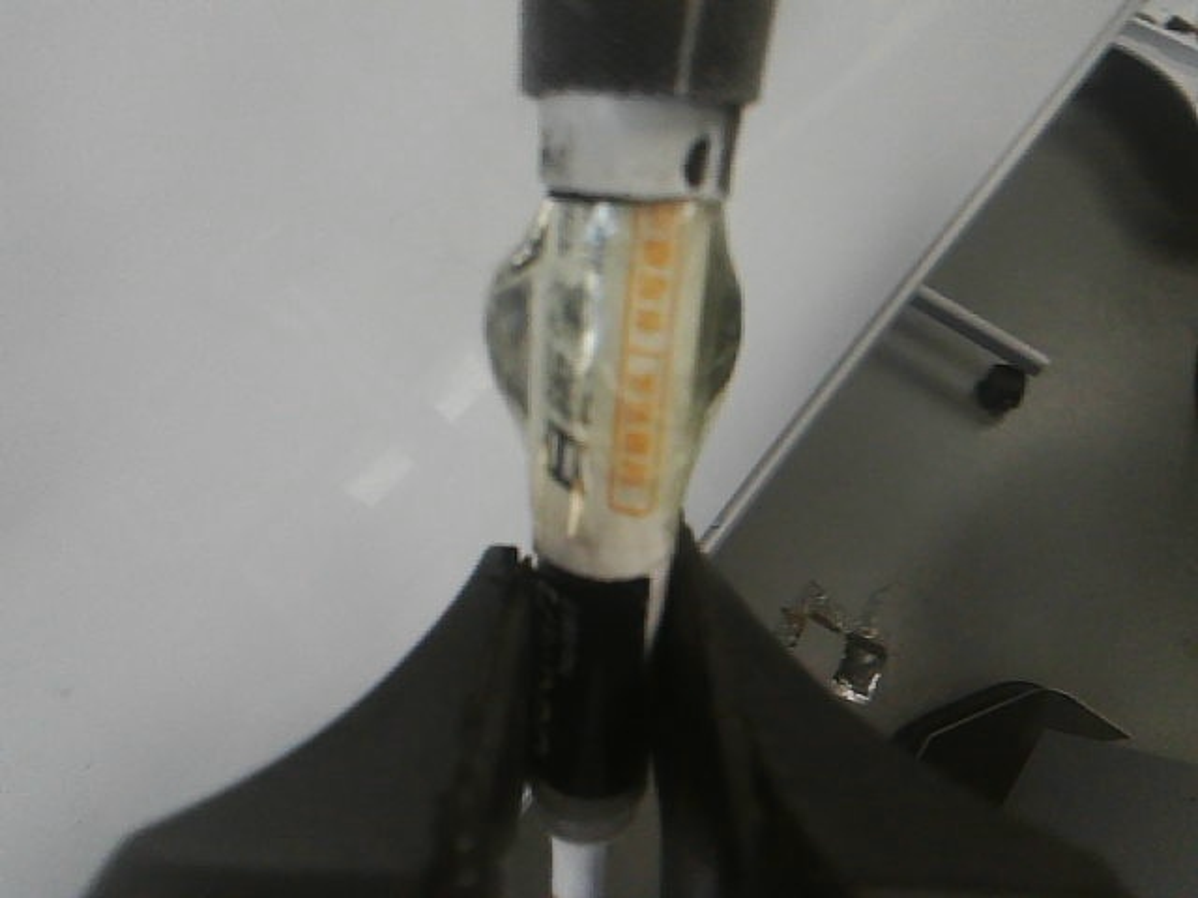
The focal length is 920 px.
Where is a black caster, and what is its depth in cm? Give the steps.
Pixel: (1000, 391)
Edge pixels: (983, 408), (1020, 371)
Size in the image = √((1020 - 983)² + (408 - 371)²) = 52 px
Actual size ≈ 6.9 cm
Distance = focal length · actual size / size in the image = 920 · 6.9 / 52 = 122.1 cm
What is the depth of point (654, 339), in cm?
8.8
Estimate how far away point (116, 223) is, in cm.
27.0
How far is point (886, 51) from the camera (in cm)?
50.1
